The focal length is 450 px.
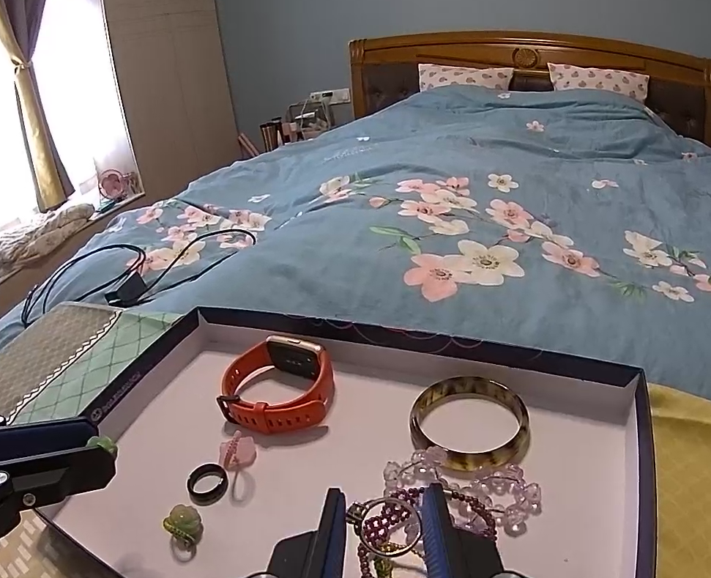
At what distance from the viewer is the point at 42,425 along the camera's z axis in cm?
15.2

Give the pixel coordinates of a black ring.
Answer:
(207, 481)

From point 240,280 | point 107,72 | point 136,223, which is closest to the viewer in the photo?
point 240,280

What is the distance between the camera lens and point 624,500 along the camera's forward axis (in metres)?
0.162

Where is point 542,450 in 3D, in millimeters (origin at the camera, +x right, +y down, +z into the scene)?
(93, 77, 198)

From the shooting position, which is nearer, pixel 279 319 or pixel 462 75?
pixel 279 319

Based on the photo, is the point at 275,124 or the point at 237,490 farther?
the point at 275,124

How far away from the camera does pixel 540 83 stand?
1.755 metres

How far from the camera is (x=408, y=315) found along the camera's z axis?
17.99 inches

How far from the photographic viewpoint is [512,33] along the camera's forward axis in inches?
70.20

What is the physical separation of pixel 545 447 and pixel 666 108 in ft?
6.570

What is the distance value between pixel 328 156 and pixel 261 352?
3.139 feet

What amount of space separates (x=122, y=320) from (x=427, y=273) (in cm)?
32.0

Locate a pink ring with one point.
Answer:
(236, 456)

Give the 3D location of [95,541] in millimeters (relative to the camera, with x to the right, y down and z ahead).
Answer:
(-141, 122, 181)

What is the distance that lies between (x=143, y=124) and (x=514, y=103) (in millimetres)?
1890

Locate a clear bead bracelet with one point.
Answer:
[496, 491]

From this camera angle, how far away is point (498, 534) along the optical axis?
16.2 centimetres

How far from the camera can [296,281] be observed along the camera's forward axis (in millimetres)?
528

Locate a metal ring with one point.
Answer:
(386, 528)

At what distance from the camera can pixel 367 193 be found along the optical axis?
72.5 cm
